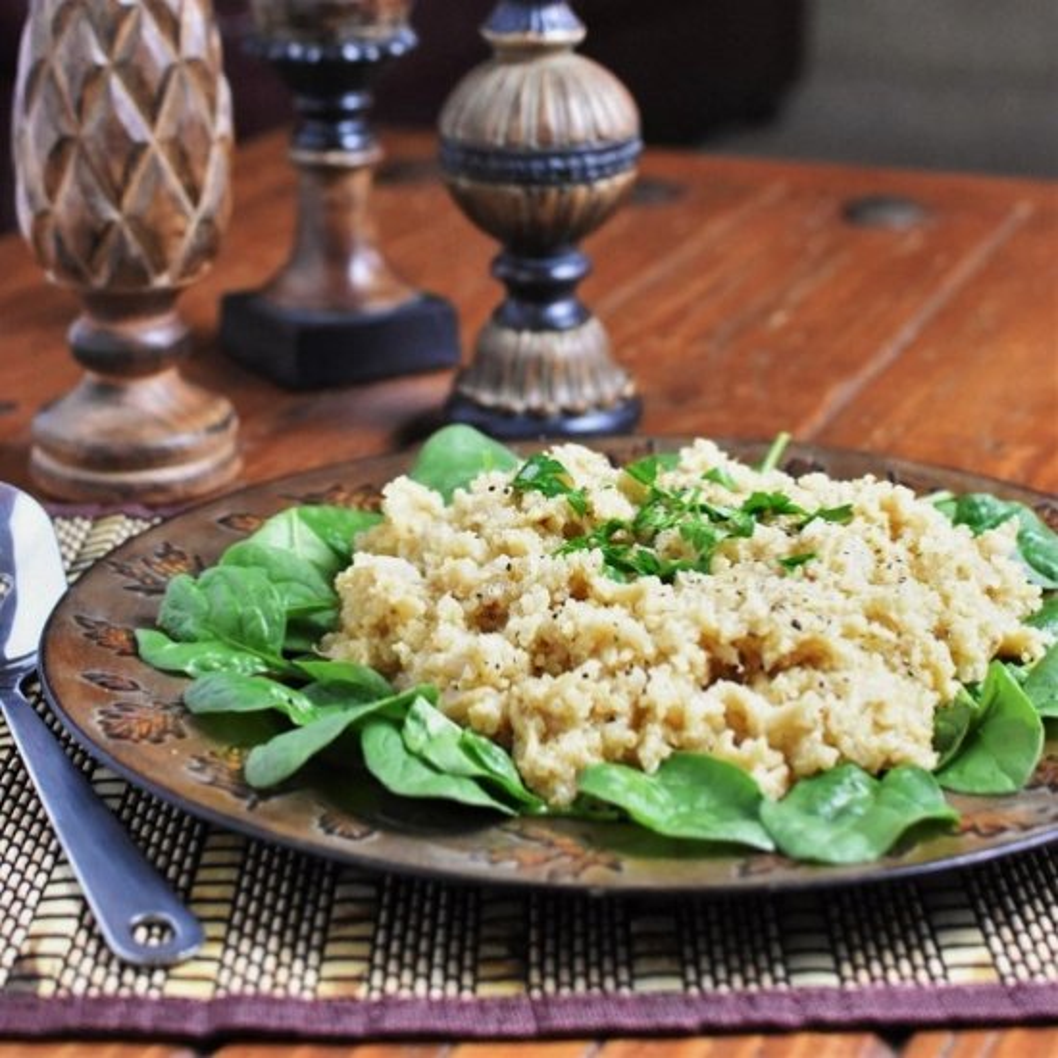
The physical length of the cooked quinoa at (683, 631) comes to roughly 7 inches.
Lengthwise, the chopped parsley garnish at (670, 520) comes in at around 3 inches.
